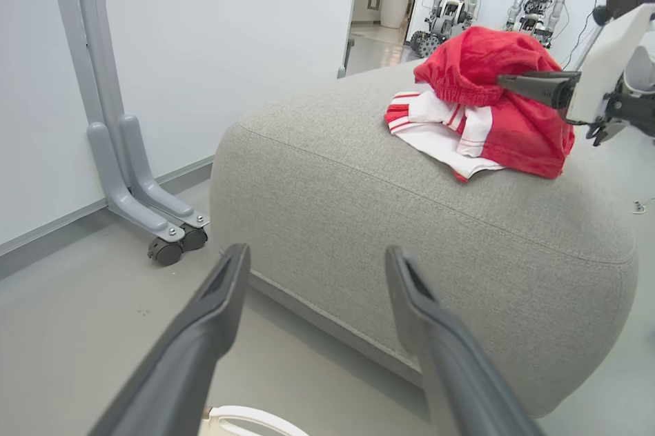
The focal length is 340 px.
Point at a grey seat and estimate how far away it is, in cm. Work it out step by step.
Pixel: (418, 228)
Opposite edges: (224, 135), (626, 318)
Apparent span = √((626 − 224)² + (318 − 135)²) = 442 px
Actual span ≈ 51.7 cm
Depth = focal length × actual span ÷ apparent span = 340 × 51.7 ÷ 442 = 39.8 cm
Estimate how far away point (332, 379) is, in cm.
53.7
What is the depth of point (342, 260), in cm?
41.9
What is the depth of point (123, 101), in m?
0.652
